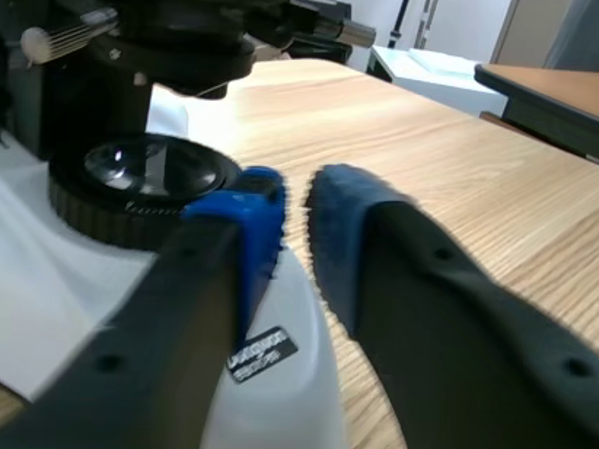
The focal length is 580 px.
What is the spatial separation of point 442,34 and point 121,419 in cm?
328.7

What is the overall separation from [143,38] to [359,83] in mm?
568

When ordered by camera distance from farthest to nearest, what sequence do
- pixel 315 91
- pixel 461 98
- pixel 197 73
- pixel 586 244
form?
pixel 461 98
pixel 315 91
pixel 586 244
pixel 197 73

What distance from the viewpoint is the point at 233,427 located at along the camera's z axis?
14.7cm

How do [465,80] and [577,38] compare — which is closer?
[577,38]

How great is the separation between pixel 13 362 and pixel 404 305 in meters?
0.13

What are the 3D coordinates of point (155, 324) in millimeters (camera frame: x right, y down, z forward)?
(-19, 13, 76)

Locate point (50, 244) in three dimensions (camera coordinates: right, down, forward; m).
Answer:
(-0.073, 0.006, 0.162)

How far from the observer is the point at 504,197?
0.46 m

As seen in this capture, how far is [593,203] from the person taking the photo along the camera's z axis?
495 millimetres

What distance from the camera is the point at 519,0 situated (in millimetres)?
2961

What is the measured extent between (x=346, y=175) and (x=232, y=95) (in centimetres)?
44.6

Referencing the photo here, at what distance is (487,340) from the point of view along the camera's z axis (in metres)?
0.08

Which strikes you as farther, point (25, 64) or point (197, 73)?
point (25, 64)

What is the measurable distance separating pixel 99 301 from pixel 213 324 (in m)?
0.07

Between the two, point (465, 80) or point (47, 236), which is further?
point (465, 80)

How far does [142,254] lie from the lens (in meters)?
0.16

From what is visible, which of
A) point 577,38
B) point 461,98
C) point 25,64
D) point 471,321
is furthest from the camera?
point 461,98

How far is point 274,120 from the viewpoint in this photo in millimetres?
516

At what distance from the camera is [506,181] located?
19.61 inches

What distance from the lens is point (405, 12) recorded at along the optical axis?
290.3 cm

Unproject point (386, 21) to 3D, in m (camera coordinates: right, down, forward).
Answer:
(0.449, -1.056, 2.971)

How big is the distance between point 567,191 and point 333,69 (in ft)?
1.11
